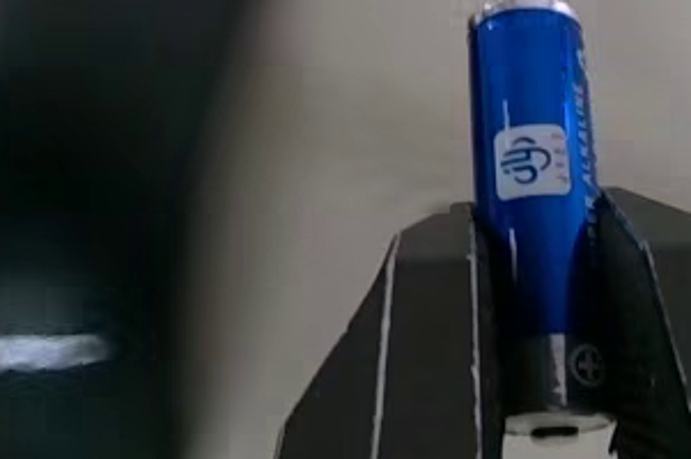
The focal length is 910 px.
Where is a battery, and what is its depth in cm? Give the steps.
Position in the image: (529, 67)
Edges: (479, 219), (593, 213)
Apparent span = sqrt((593 - 479)^2 + (219 - 213)^2) = 114 px
Physical span ≈ 1.1 cm
Depth = focal length * physical span / apparent span = 910 * 1.1 / 114 = 8.8 cm
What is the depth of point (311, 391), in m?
0.07
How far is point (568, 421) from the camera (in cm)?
8.1
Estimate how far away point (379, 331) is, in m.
0.07
